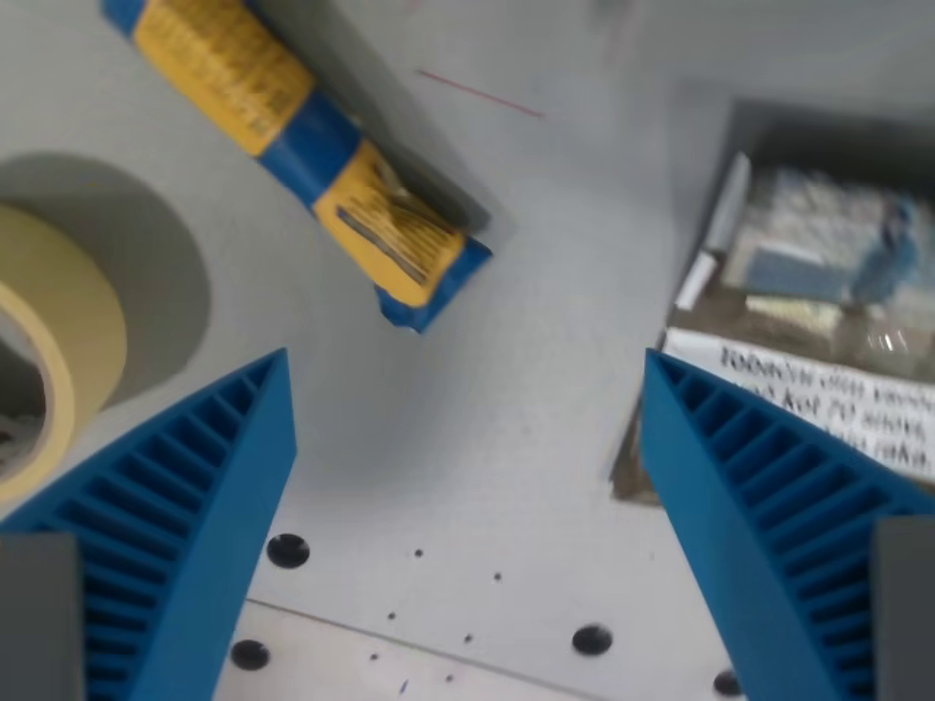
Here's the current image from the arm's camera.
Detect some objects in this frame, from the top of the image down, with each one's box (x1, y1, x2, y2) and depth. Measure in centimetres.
1. yellow blue snack bar: [104, 0, 491, 332]; 25.7 cm
2. masking tape roll: [0, 204, 127, 501]; 29.1 cm

